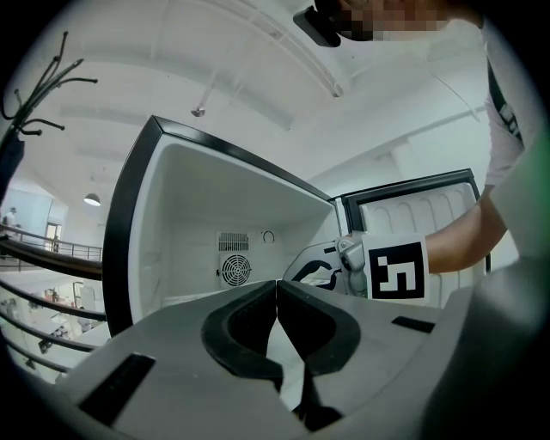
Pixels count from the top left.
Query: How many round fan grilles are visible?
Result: Just one
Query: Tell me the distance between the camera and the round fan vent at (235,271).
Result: 325 millimetres
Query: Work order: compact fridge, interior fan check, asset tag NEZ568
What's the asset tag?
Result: NEZ568
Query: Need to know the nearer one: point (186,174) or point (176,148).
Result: Point (176,148)
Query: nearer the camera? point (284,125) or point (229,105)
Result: Point (229,105)
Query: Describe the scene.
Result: A gripper with dark fingertips points toward an open, white-lined compartment with a dark rim and a vent inside. A person stands at the right with an arm reaching in beside a black-and-white marker. Behind are white walls and ceiling, with a railing on the left.
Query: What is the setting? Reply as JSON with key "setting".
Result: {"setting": "indoor space with white walls and ceiling"}
